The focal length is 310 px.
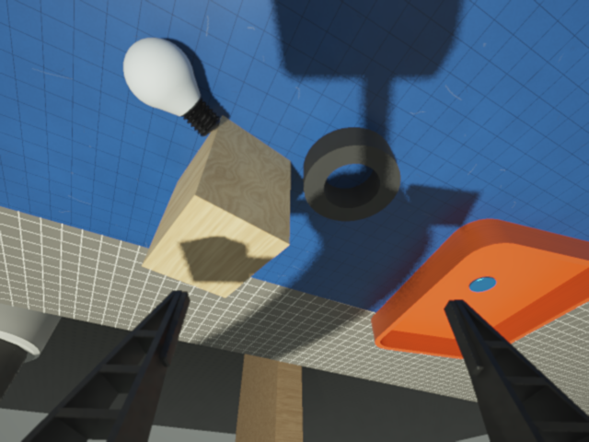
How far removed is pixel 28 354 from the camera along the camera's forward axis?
337 millimetres

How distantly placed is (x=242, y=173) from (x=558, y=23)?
0.155 m

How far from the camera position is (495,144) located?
17.8 centimetres

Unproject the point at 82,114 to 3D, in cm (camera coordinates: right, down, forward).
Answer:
(-11.3, -5.7, 16.5)

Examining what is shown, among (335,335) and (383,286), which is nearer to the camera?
(383,286)

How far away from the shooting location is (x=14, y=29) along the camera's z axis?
0.450 ft

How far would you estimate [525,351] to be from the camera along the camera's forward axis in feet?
1.267

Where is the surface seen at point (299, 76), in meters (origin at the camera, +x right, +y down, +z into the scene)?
(0.002, -0.071, 0.152)

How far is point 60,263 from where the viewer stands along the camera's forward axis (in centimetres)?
25.7

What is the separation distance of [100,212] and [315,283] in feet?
0.578

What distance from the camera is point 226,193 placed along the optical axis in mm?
131

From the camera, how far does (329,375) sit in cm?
252.9

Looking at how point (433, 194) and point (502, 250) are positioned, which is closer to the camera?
point (433, 194)

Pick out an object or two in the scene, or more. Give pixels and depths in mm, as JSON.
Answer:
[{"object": "bulb", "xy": [167, 82], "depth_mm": 128}, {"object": "coin", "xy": [482, 284], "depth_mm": 270}, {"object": "tray", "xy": [504, 305], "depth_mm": 300}, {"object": "block", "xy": [225, 213], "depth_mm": 125}]

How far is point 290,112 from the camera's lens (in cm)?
16.5

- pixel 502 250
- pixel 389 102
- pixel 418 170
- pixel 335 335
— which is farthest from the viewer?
pixel 335 335

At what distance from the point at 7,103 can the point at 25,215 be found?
91mm

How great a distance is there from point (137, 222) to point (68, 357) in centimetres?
273.6
